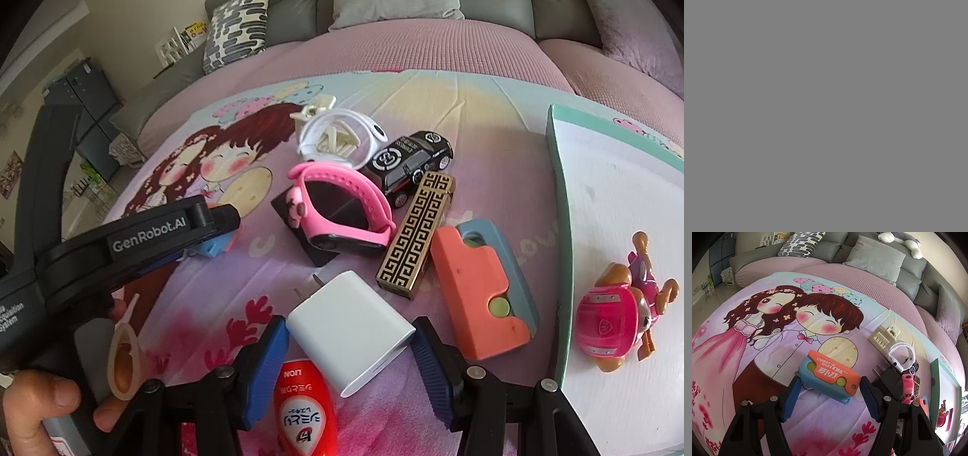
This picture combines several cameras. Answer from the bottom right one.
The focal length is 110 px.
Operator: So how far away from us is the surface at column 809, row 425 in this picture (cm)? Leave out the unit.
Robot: 10.1
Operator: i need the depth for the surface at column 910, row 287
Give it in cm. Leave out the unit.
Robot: 55.7
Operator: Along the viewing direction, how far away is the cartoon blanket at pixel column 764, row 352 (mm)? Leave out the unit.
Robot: 137
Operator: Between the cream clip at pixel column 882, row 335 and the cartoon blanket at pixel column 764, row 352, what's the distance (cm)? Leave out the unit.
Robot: 19.0
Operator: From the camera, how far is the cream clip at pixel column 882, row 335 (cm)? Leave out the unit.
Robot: 16.4
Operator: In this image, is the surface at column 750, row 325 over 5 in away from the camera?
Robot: Yes.
